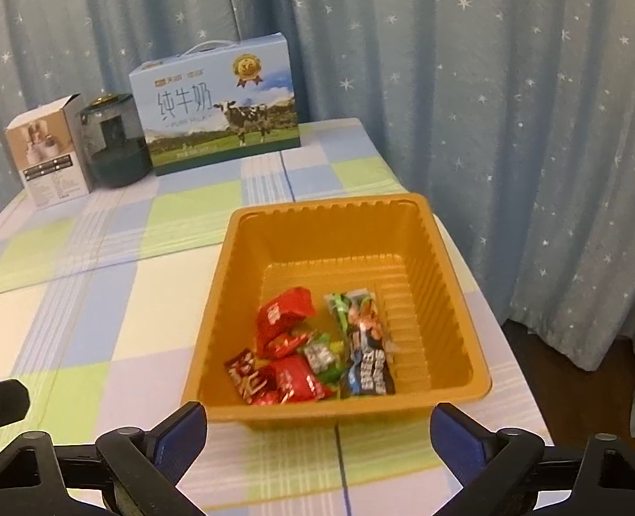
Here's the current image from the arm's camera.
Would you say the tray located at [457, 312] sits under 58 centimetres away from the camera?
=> yep
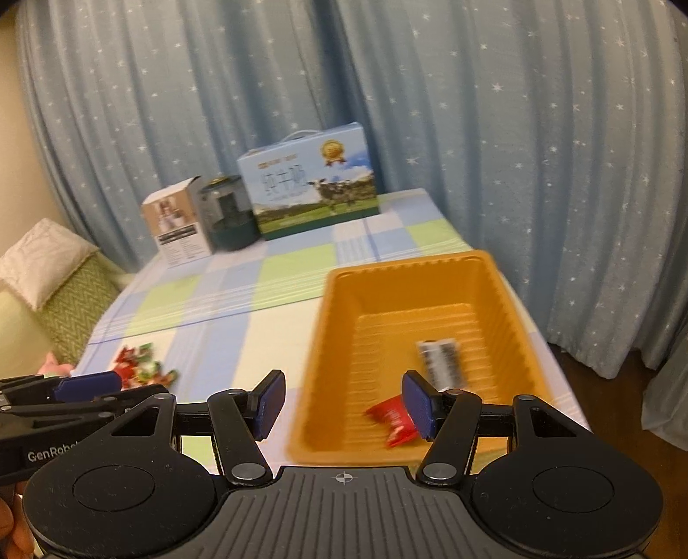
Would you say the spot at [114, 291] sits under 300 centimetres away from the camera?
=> yep
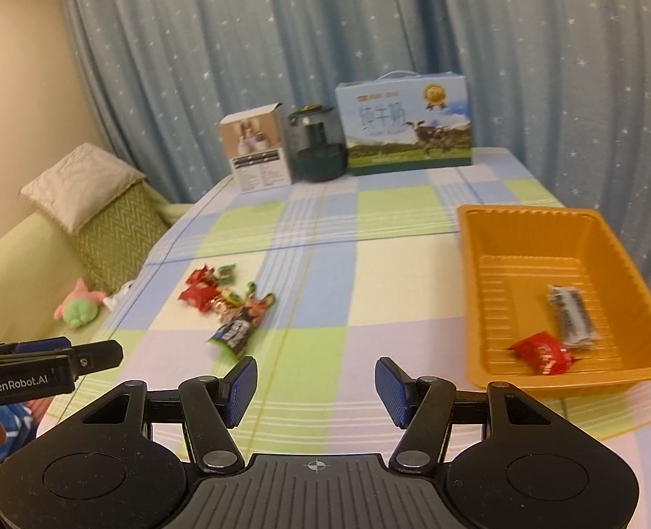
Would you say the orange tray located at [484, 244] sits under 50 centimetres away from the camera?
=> yep
